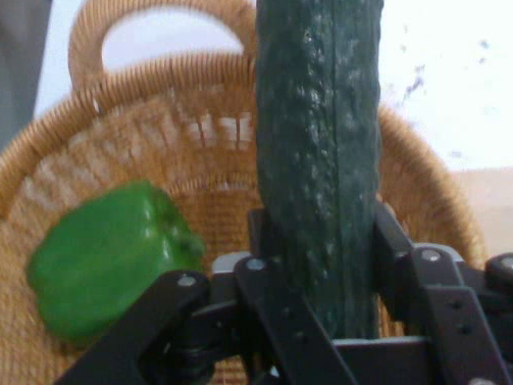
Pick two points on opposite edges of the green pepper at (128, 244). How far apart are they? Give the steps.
Physical size ≈ 8.6 cm
Edges: (37, 306), (178, 211)
Size in pixels = sqrt((178 - 37)^2 + (306 - 211)^2) = 170 px
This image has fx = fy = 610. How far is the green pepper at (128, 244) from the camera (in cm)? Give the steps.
Depth = focal length * physical size / size in pixels = 610 * 8.6 / 170 = 30.9 cm
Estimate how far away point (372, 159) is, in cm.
15.5
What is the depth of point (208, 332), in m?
0.132
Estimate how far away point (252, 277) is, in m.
0.128
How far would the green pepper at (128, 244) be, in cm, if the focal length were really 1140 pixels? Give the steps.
Depth = focal length * physical size / size in pixels = 1140 * 8.6 / 170 = 57.7 cm
